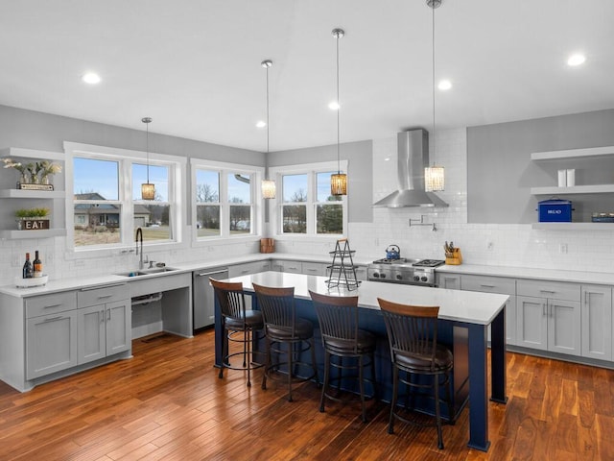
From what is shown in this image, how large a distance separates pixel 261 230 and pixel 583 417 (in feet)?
17.6

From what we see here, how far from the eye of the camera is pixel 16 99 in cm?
406

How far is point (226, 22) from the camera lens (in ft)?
8.62

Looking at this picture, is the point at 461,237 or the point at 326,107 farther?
the point at 461,237

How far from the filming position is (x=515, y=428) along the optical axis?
10.0 ft

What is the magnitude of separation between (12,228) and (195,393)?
2.55 m

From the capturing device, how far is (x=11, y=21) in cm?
254

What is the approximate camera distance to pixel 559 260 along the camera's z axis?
4.93m

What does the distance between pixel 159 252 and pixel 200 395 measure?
2542 millimetres

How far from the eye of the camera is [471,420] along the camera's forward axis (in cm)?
282

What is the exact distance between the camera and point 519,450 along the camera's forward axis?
2.78 m

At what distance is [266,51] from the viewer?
3.07 metres

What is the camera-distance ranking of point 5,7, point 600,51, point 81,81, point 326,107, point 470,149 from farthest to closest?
point 470,149 > point 326,107 > point 81,81 > point 600,51 > point 5,7

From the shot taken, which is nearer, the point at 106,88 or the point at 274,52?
the point at 274,52

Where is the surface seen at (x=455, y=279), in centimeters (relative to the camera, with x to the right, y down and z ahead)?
(177, 58, 498)

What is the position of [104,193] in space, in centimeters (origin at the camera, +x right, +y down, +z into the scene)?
(-257, -47, 527)

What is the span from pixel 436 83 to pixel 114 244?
4.23 meters

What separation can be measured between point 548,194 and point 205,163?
465 centimetres

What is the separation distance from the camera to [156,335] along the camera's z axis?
18.1 ft

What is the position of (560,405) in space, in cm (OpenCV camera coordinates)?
(208, 144, 342)

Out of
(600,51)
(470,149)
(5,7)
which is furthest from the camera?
(470,149)

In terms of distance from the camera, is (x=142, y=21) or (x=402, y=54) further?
(x=402, y=54)

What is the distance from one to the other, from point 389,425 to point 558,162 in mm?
3735
